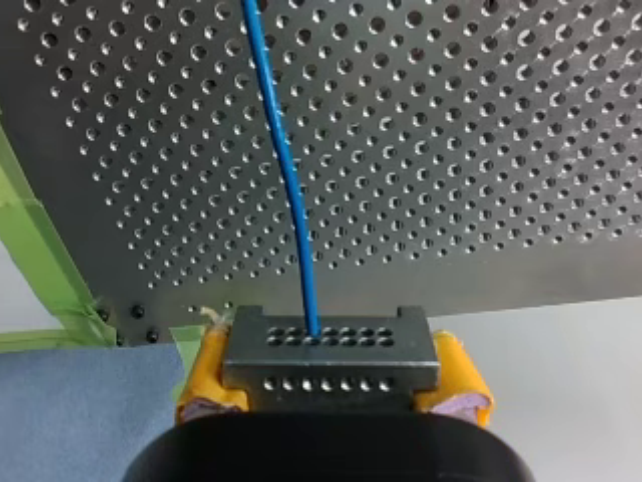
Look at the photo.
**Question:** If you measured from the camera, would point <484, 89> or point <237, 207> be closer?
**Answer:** point <484, 89>

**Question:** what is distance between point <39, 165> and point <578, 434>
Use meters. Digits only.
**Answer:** 0.771

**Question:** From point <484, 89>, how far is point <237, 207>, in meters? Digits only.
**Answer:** 0.175

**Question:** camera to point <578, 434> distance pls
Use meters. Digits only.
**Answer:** 0.840

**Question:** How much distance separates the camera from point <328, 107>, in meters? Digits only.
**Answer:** 0.364

